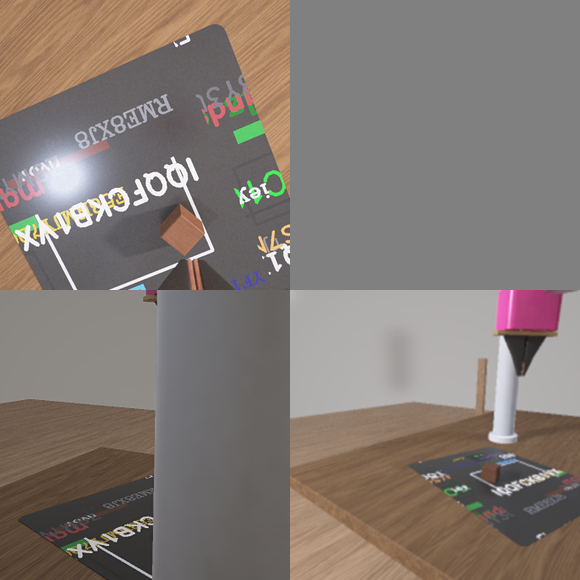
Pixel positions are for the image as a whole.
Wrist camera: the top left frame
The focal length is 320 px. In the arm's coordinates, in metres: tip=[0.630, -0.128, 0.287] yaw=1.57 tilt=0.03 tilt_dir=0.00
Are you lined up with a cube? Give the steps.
Cube: pixel (182, 230)
Spot straight below the gripper: (175, 154)
Gap right in the image ≈ 0.007 m
Gap up in the image ≈ -0.066 m
Image right, in the arm's axes = (cos(yaw), sin(yaw)) = (cos(1.57), sin(1.57)) = (0.001, 1.000)
Image up, in the arm's axes = (-sin(yaw), cos(yaw)) = (-1.000, 0.001)
Move = gap right × image right + gap up × image up = 0.007 × (0.001, 1.000) + (-0.066) × (-1.000, 0.001) = (0.066, 0.007) m
New position = tip + move = (0.630, -0.128) + (0.066, 0.007) = (0.696, -0.121) m
Length of the move = √(0.066² + 0.007²) = 0.066 m
Lined up (within 0.02 m)? 0.066 ≥ 0.02, so no
